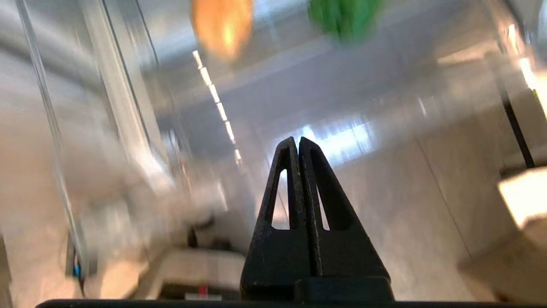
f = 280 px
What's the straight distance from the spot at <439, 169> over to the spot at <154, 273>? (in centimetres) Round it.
About 110 cm.
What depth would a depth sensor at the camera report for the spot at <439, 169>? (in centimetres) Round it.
I'd say 105 cm.
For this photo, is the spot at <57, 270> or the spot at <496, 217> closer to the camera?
The spot at <496, 217> is nearer.
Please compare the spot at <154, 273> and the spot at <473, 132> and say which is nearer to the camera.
Closer: the spot at <154, 273>
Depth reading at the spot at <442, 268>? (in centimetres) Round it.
About 101 cm from the camera.
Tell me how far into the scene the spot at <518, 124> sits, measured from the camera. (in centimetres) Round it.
Its depth is about 104 cm.
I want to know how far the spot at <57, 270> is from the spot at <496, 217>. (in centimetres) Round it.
Best guess: 183 cm.
